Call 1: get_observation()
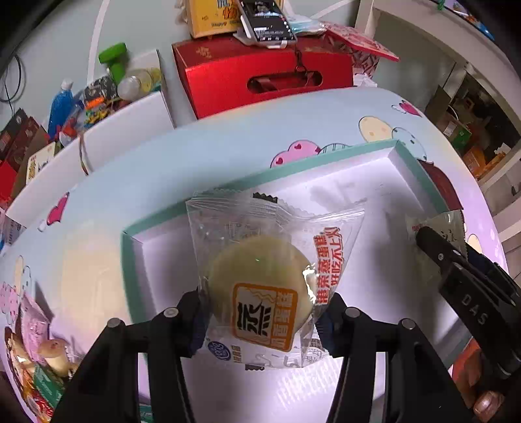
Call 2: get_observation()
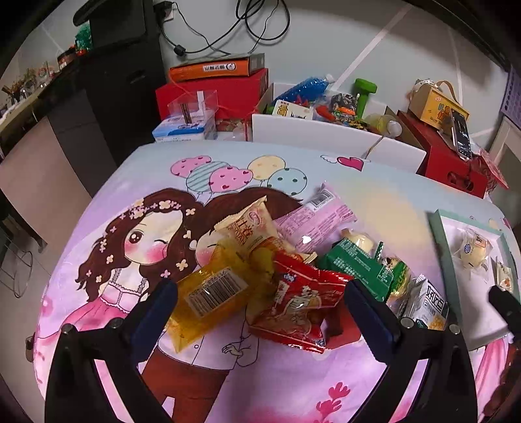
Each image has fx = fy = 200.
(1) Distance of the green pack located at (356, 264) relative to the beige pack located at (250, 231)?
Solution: Around 104 mm
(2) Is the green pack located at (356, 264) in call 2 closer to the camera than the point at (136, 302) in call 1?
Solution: Nope
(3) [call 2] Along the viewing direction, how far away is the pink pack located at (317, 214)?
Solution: Around 214 mm
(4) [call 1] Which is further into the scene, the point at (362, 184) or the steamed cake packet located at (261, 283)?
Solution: The point at (362, 184)
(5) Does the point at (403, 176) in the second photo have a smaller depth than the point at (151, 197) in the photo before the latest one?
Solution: Nope
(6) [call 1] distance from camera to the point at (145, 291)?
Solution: Around 137 mm
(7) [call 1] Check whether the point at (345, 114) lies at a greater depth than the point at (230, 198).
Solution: Yep
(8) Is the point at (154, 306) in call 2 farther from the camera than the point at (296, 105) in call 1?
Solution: Nope
